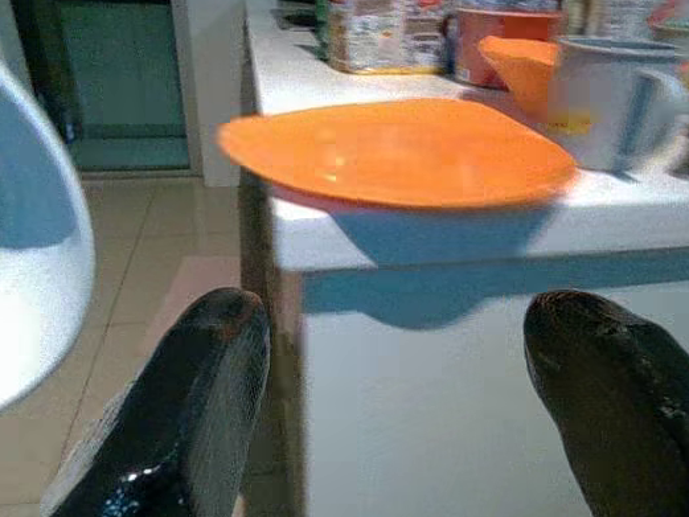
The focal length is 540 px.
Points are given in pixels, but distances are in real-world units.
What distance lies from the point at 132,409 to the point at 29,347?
158 millimetres

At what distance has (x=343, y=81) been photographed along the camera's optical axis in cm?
61.2

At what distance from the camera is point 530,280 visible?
1.135 feet

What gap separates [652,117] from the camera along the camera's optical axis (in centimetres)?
33.5

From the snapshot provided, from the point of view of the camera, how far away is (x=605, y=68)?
1.084 feet

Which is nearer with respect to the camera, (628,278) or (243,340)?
(243,340)

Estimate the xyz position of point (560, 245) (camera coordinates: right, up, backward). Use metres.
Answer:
(0.128, 0.008, -0.318)

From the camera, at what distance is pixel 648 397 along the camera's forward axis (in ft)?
0.215

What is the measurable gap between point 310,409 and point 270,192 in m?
0.159

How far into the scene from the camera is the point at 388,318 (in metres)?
0.341

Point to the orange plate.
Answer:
(397, 152)

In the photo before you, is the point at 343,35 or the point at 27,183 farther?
the point at 343,35

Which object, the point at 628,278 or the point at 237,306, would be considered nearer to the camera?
the point at 237,306

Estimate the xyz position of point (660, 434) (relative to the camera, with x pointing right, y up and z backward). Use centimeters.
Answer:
(3.7, -2.1, -6.3)

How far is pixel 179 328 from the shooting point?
79 millimetres

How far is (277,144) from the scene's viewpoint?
34.5 cm

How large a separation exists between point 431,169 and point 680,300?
21.3 cm

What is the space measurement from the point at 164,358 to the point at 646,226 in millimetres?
327
